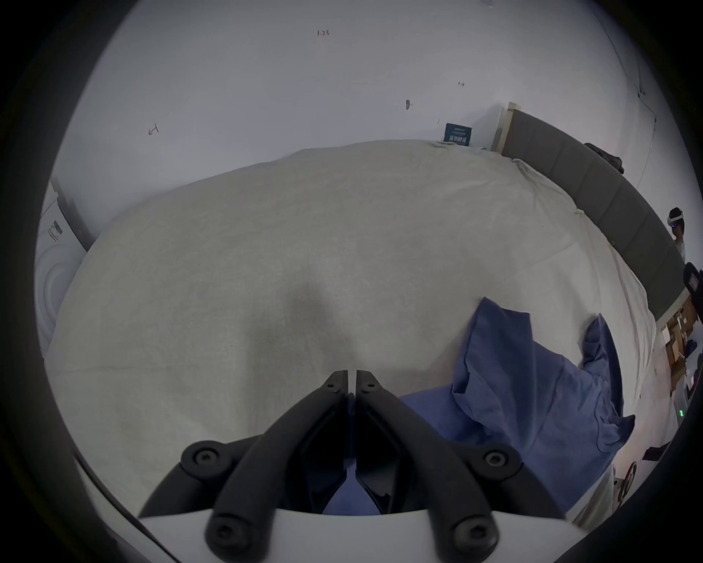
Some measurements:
1. Range to the spot at pixel column 435, row 262?
[A] 54.9 cm [B] 15.8 cm [C] 29.5 cm
C
2. How far off is the spot at pixel column 419, row 388 from whoever took this picture?
[A] 40.7 cm [B] 19.1 cm
B
3. Less than 37 cm from the camera: is that where the spot at pixel column 270, row 398 is?
[A] Yes [B] No
A
